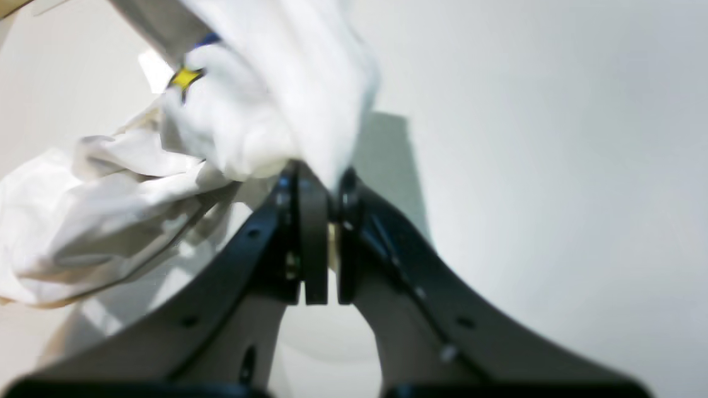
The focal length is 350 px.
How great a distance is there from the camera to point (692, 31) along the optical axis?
254 mm

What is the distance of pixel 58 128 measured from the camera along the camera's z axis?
0.41 metres

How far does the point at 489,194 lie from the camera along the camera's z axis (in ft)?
0.83

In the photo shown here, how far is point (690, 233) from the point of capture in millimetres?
213

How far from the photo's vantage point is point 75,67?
17.57 inches

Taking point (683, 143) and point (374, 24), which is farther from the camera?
point (374, 24)

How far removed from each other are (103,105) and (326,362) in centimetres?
39.6

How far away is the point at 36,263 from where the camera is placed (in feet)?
0.88

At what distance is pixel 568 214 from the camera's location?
23.5 cm

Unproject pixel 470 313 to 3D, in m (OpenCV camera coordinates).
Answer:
(0.021, 0.020, 0.062)

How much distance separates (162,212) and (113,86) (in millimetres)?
239

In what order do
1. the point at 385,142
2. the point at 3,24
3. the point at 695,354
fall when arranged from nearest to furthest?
the point at 695,354 < the point at 385,142 < the point at 3,24

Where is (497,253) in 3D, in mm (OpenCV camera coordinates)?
(97, 37, 237)

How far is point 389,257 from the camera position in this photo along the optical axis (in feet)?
0.25

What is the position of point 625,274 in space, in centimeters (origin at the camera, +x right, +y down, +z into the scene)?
(16.6, 4.6, 21.4)

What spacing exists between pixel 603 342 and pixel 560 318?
24 mm

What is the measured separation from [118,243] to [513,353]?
0.31 m

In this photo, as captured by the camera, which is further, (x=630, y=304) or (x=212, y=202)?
(x=212, y=202)

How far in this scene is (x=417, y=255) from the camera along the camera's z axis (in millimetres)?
77

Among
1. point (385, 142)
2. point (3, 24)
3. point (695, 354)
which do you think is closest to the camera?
point (695, 354)

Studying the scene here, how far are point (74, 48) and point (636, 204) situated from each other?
0.65 m

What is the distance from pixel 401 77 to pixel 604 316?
231 mm

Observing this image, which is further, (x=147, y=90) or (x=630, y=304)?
(x=147, y=90)
